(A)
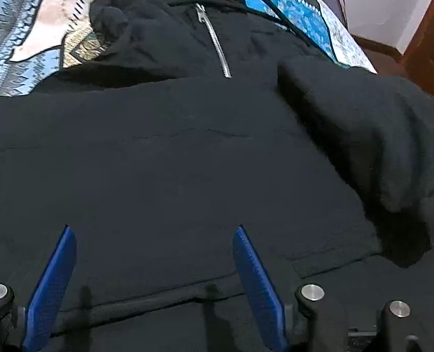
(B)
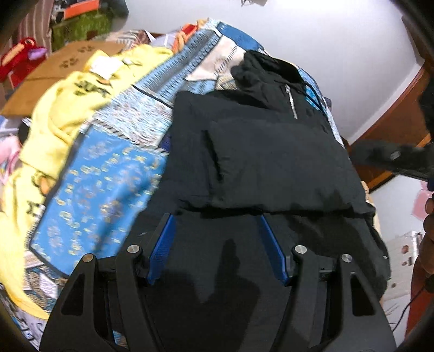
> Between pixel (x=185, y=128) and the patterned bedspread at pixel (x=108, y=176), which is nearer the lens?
The patterned bedspread at pixel (x=108, y=176)
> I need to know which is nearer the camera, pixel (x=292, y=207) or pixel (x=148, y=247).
Pixel (x=148, y=247)
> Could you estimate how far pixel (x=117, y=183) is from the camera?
16.9 cm
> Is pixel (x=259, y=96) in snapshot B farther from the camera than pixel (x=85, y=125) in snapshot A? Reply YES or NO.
YES
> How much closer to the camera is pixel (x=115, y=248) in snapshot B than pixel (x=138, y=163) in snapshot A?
7.6 cm
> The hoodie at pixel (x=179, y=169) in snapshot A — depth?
23.1 cm
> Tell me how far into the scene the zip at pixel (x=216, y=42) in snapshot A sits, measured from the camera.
31.5 cm
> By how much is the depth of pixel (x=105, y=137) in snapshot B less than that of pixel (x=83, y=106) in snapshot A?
7.5 cm
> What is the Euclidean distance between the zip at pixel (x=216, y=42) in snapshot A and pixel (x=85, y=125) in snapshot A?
16.5 cm
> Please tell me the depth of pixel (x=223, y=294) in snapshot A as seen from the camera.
17.8 cm
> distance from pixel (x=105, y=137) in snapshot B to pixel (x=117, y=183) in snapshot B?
7.3 cm
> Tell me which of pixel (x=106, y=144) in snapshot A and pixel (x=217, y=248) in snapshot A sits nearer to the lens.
Pixel (x=217, y=248) in snapshot A
